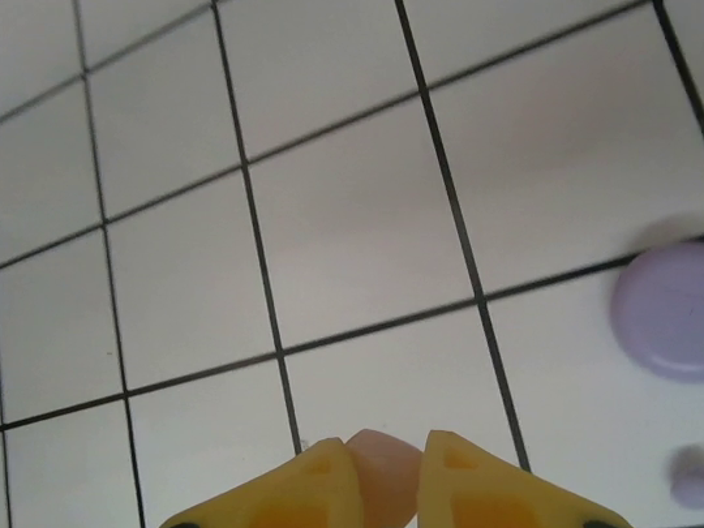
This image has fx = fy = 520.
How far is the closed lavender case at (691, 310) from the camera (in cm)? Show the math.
Actual span ≈ 4.8 cm
Endpoints: (691, 241), (691, 382)
Apparent span = 382 - 241 = 141 px
Depth = focal length * actual span / apparent span = 520 * 4.8 / 141 = 17.7 cm
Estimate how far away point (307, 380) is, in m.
0.242
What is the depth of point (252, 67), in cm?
27.3
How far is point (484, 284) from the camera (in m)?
0.218
